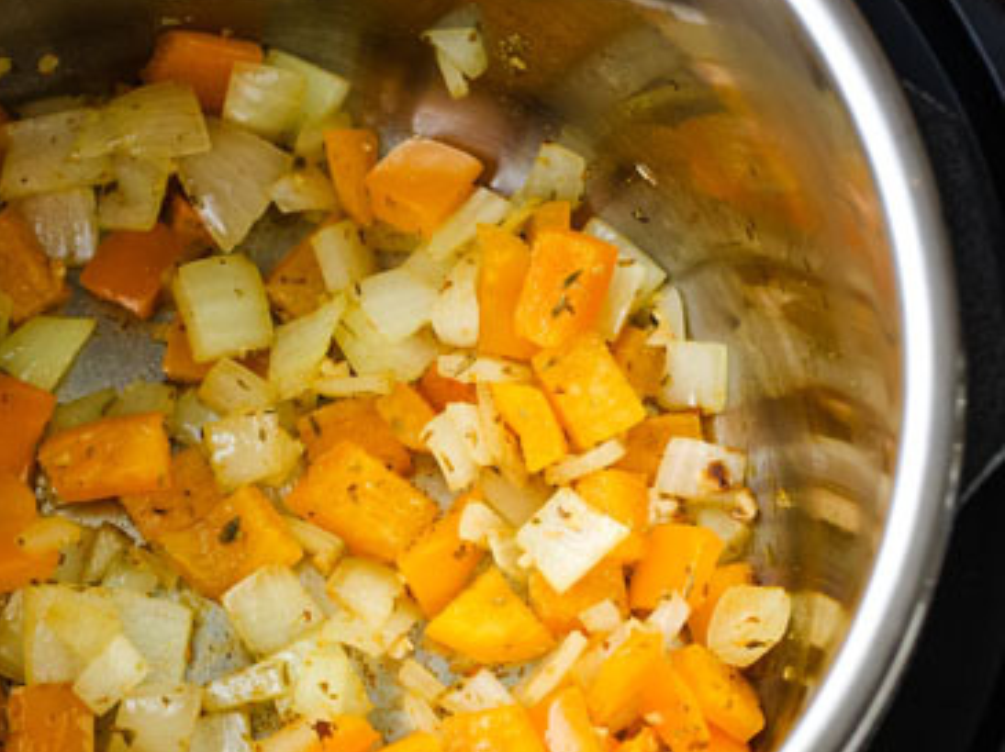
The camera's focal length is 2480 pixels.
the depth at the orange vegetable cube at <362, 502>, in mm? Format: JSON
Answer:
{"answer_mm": 444}
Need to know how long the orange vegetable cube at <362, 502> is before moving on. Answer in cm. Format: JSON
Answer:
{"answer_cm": 2.3}
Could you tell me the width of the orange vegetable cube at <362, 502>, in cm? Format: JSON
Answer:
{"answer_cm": 1.5}
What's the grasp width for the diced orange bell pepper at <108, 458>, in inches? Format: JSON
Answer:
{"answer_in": 0.6}
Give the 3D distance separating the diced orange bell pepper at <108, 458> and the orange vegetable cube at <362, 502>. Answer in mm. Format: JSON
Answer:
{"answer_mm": 47}
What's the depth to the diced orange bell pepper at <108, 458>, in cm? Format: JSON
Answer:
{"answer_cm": 45.0}
